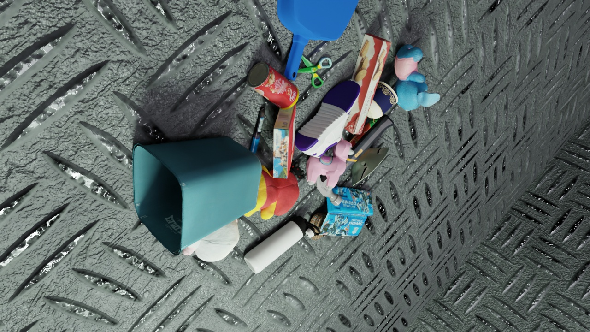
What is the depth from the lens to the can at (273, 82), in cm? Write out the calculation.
Edge pixels: (250, 69), (295, 103)
Actual size across the view ≈ 13.4 cm
Apparent size = √((295 - 250)² + (103 - 69)²) = 56 px
Focal length ≈ 420 px
Distance = focal length · actual size / apparent size = 420 · 13.4 / 56 = 100.5 cm
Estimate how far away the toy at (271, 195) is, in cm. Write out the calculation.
Edge pixels: (264, 165), (245, 216)
Actual size across the view ≈ 14.2 cm
Apparent size = √((264 - 245)² + (216 - 165)²) = 54 px
Distance = focal length · actual size / apparent size = 420 · 14.2 / 54 = 110.4 cm
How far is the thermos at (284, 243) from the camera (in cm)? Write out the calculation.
Edge pixels: (247, 265), (310, 223)
Actual size across the view ≈ 23.2 cm
Apparent size = √((310 - 247)² + (265 - 223)²) = 76 px
Distance = focal length · actual size / apparent size = 420 · 23.2 / 76 = 128.2 cm
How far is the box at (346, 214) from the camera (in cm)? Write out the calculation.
Edge pixels: (327, 211), (373, 211)
Actual size across the view ≈ 16.0 cm
Apparent size = 373 - 327 = 46 px
Distance = focal length · actual size / apparent size = 420 · 16.0 / 46 = 146.1 cm
